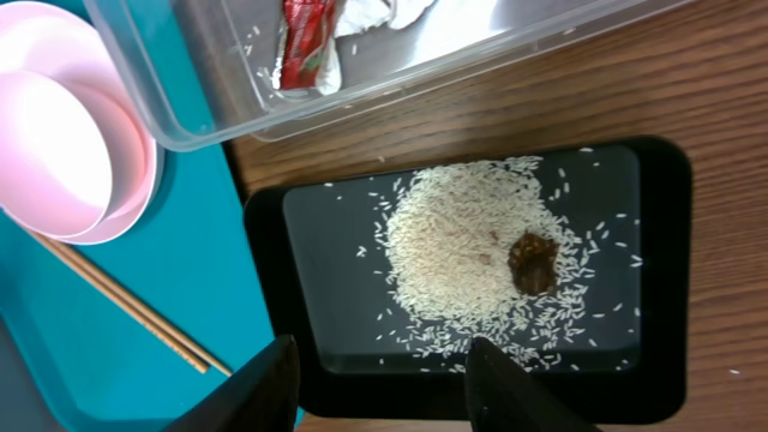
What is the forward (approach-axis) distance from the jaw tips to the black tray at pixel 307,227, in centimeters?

It's 19.8 cm.

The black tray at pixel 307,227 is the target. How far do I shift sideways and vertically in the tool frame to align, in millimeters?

Go 58 mm left and 63 mm down.

